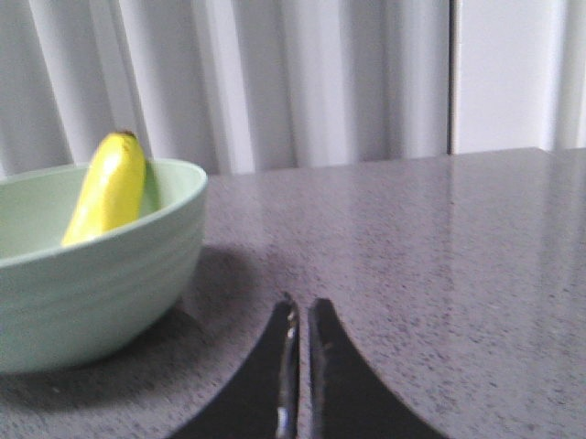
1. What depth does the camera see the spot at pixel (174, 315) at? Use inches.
12.5
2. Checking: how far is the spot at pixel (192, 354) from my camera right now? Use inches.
10.8
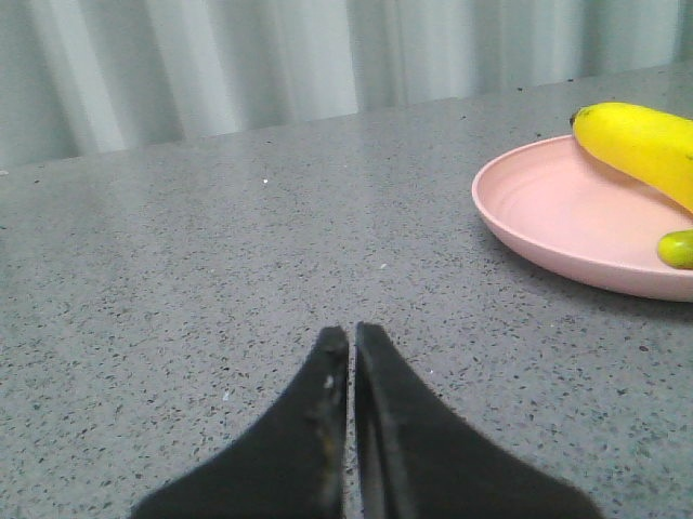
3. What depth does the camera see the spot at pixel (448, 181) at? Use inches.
16.4
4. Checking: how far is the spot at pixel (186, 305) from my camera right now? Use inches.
11.9
